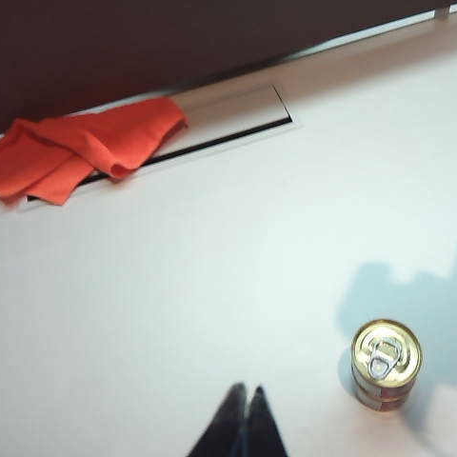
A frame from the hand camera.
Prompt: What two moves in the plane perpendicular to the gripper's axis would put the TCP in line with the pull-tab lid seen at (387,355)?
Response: 0.082 meters to the right, then 0.170 meters down

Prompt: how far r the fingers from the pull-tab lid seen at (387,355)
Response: 0.264 meters

